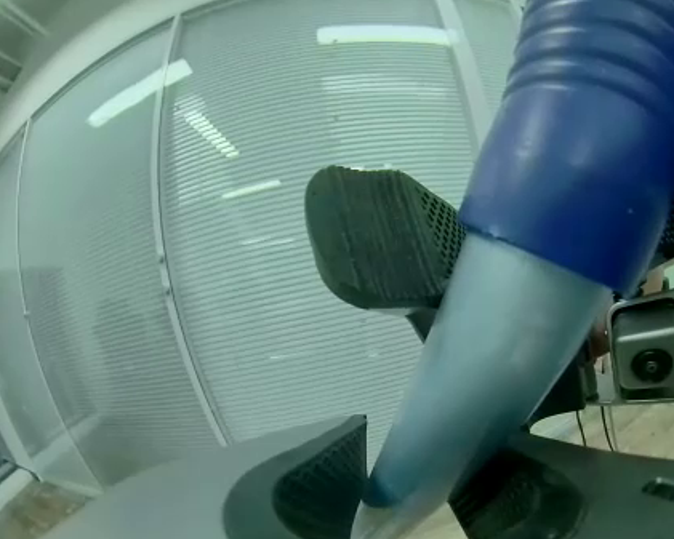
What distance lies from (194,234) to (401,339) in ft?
2.704

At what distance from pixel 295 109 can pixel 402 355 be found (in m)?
0.974

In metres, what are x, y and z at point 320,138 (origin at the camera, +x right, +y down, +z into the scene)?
(-0.070, -0.458, 0.820)

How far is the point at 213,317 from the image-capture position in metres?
0.848

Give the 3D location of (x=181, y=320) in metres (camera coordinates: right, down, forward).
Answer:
(-0.580, 0.173, 0.851)

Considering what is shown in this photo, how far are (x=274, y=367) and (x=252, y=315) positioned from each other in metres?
0.198

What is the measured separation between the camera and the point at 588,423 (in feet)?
2.229

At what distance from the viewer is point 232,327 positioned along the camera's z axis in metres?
0.844

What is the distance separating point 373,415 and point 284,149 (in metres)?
1.020

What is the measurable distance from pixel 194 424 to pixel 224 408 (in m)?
0.183

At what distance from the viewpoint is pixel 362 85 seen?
80.8cm

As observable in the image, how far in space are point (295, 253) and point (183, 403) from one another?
765 mm

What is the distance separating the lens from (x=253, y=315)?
839 millimetres

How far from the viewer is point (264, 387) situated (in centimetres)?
84.3

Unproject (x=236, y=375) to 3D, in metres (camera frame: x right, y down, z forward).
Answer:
(-0.387, 0.378, 0.848)

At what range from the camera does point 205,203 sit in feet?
2.763

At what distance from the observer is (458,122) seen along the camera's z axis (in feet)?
2.588

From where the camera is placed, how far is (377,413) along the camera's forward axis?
818 mm
